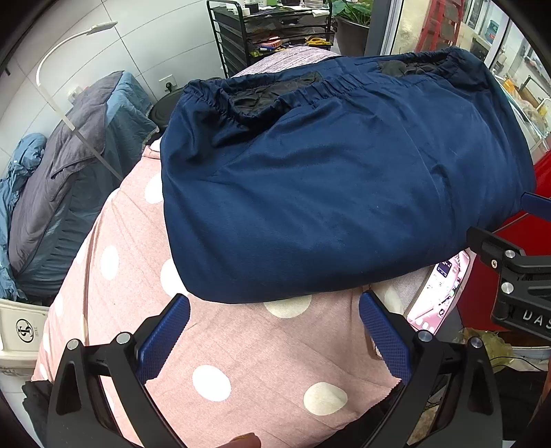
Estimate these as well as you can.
Question: Determine the distance from the spot at pixel x=314, y=91 to the spot at pixel x=236, y=81. I need it in mm.
Answer: About 116 mm.

Question: Determine the distance from the spot at pixel x=201, y=181 to the spot at pixel x=301, y=252. I need it in mm.
Answer: About 123 mm.

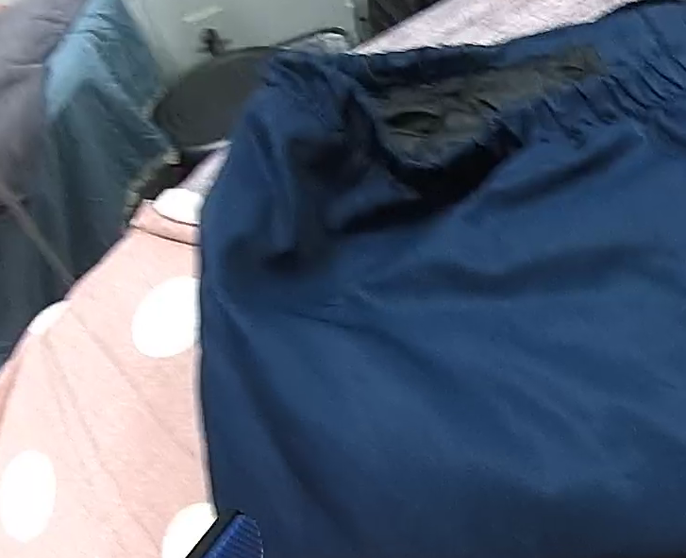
Question: Determine the distance from the spot at pixel x=596, y=470 to the spot at pixel x=491, y=466. I need it in mm.
Answer: About 39 mm.

Question: Determine the distance from the spot at pixel x=162, y=356 to the spot at pixel x=442, y=109. I need it in mm.
Answer: About 299 mm.

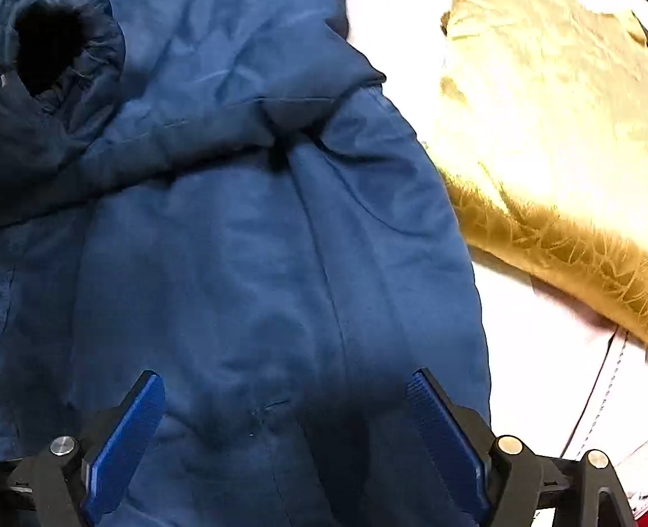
Question: Determine the distance from the spot at pixel x=4, y=344 to the spot at pixel x=390, y=183. I need it in mm.
Answer: About 260 mm.

Question: Determine the distance from the spot at pixel x=292, y=386 to the spot at pixel x=115, y=99. I need it in mm.
Answer: About 211 mm.

